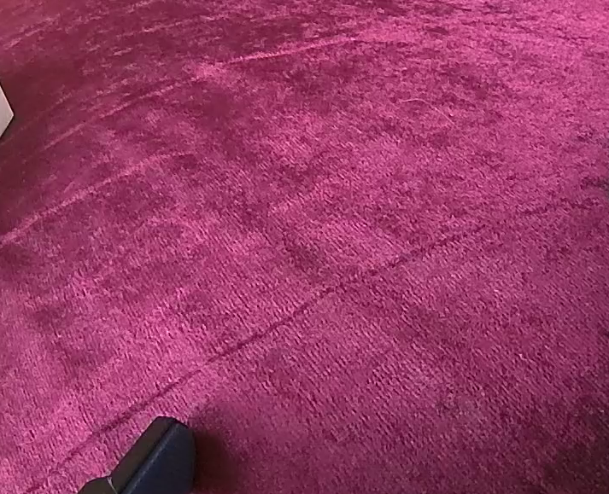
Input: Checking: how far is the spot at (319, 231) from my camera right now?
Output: ~5.7 in
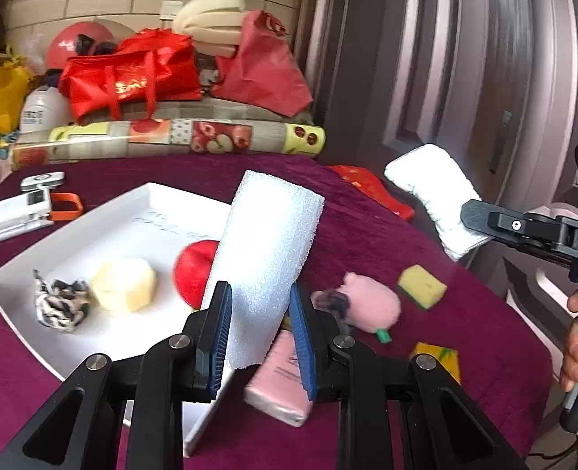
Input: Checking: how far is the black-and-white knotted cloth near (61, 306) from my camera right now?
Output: ~6.7 in
